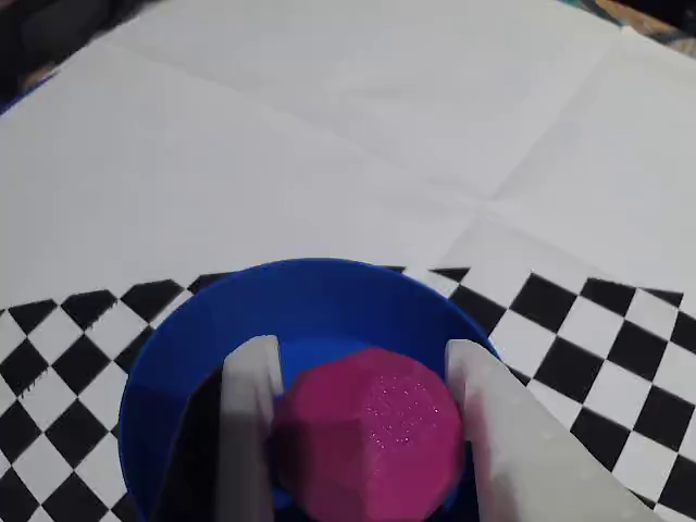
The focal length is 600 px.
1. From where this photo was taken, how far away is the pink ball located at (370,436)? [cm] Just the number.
9.0
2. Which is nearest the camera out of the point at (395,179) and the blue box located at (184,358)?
blue box located at (184,358)
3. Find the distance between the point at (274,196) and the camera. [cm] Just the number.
24.7
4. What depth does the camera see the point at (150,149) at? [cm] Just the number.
26.9
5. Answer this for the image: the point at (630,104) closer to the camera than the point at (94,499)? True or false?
false
